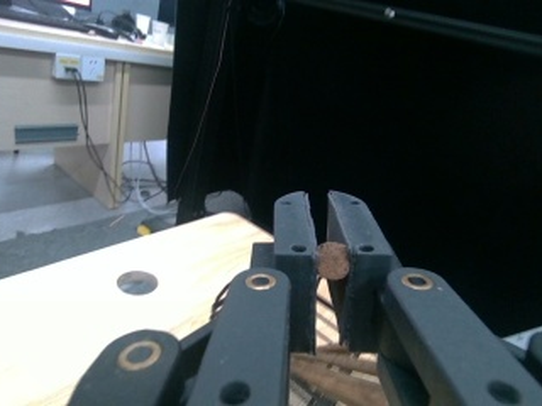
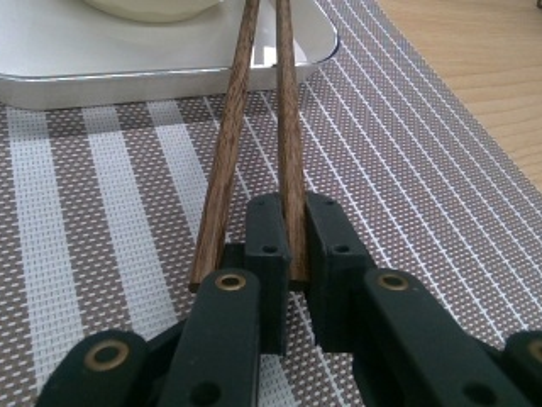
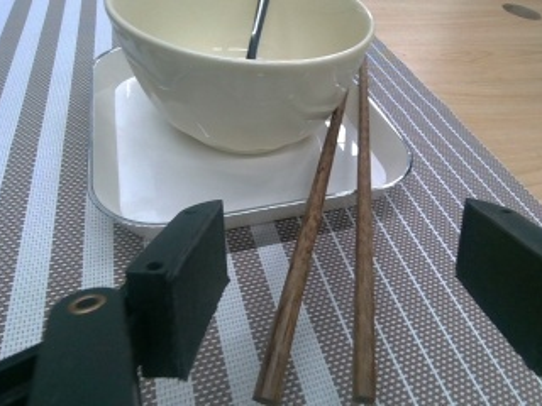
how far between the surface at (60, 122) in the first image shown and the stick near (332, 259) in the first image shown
About 61.3 inches
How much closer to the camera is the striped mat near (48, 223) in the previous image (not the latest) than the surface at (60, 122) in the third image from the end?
50.6 inches
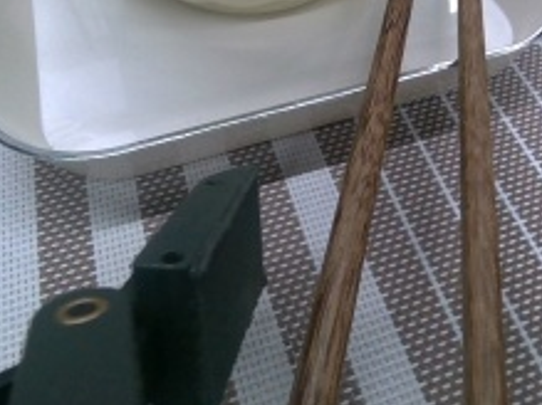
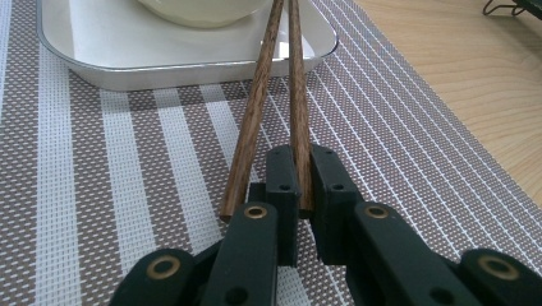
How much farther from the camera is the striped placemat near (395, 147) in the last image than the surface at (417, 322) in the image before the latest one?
1.8 inches
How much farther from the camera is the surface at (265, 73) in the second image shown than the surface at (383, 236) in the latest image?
2.9 inches
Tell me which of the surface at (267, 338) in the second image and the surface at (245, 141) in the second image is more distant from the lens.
The surface at (245, 141) in the second image
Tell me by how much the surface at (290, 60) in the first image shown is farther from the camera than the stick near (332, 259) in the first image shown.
About 51.3 inches
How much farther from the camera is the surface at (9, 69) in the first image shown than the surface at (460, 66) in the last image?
37.9 inches
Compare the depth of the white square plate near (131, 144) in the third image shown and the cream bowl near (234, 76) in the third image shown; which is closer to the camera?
The cream bowl
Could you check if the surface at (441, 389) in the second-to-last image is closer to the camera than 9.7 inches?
Yes
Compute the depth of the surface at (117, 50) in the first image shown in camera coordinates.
About 55.5 inches
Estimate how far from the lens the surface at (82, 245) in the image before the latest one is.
About 5.1 inches
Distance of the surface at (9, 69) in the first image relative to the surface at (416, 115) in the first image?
About 51.3 inches
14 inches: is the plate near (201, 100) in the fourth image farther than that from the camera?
No
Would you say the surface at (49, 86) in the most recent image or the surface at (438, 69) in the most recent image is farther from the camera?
The surface at (438, 69) in the most recent image
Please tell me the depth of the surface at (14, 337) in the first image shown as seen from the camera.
About 13.9 inches
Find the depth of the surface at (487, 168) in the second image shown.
About 6.9 inches
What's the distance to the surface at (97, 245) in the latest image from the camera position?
About 3.6 inches
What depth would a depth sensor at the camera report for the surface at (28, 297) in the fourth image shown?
About 4.8 inches
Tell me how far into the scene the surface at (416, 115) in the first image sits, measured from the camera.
About 44.2 inches
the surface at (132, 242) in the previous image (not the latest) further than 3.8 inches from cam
Yes
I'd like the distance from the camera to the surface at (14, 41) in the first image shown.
About 45.8 inches
